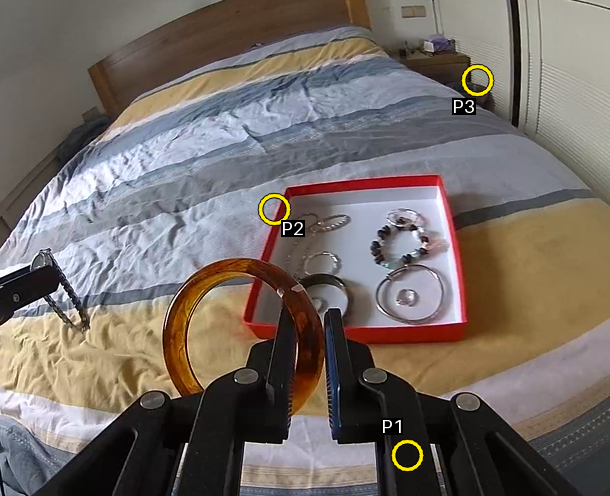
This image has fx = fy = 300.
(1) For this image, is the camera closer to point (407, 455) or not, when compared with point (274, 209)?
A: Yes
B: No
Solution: A
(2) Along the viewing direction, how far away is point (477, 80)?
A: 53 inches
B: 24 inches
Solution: A
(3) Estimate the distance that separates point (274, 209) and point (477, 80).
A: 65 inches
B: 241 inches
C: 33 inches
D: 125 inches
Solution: A
